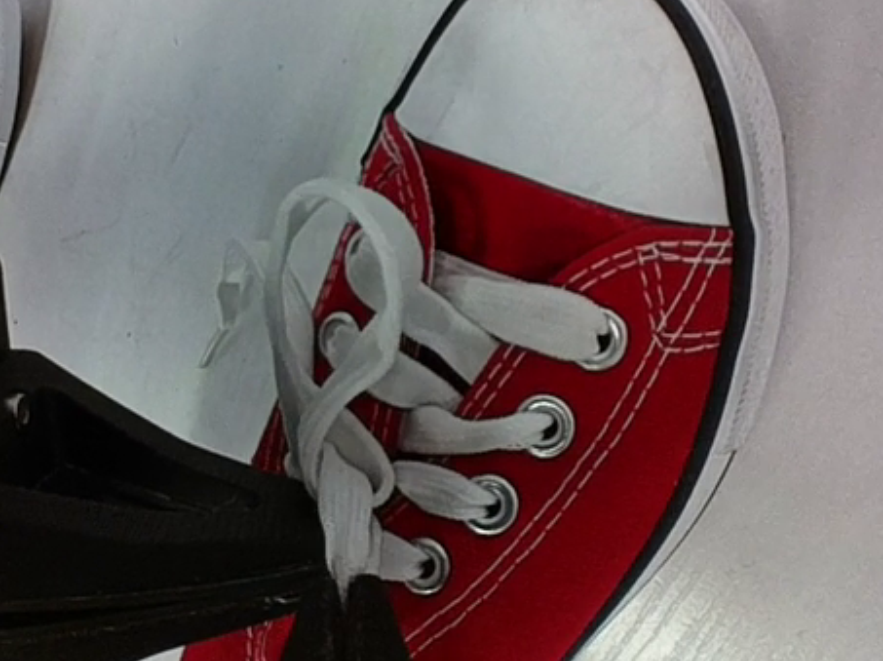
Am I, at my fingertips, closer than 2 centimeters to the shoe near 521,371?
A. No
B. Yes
A.
